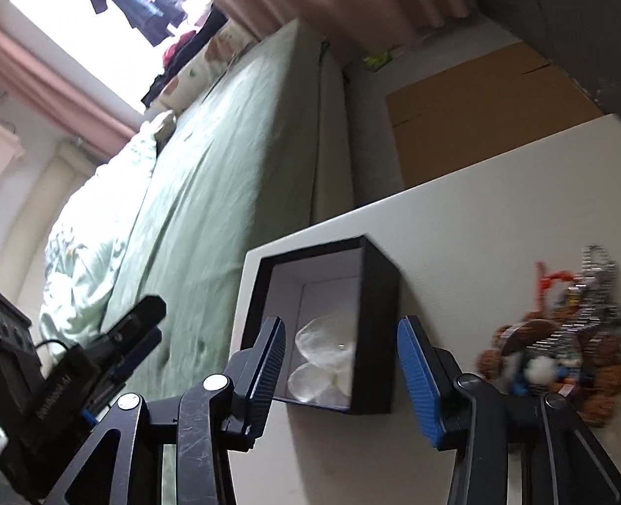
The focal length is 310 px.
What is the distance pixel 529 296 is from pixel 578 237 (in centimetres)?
5.7

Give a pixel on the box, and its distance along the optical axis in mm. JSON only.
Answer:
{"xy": [380, 327], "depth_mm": 193}

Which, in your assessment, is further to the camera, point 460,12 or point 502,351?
point 460,12

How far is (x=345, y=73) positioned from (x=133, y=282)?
1.400 metres

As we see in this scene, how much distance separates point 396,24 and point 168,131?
130.5 cm

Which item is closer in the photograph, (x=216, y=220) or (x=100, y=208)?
(x=216, y=220)

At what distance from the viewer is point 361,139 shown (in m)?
1.118

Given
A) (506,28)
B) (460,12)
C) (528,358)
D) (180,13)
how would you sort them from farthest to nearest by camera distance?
(180,13), (460,12), (506,28), (528,358)

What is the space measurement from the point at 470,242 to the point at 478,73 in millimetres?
1064

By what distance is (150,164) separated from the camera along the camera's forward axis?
1.309 m

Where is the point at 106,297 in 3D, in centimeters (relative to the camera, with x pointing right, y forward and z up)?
(-68.0, 84.1, -15.0)

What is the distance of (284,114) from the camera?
662mm

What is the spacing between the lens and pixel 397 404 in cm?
18.9

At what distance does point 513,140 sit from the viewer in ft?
2.229

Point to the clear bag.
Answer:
(325, 362)

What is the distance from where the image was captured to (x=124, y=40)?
4.766ft

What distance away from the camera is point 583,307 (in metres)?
0.118

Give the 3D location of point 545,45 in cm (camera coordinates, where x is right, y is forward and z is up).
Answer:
(78.9, 62.6, 71.9)

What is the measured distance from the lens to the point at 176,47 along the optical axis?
1.633 m
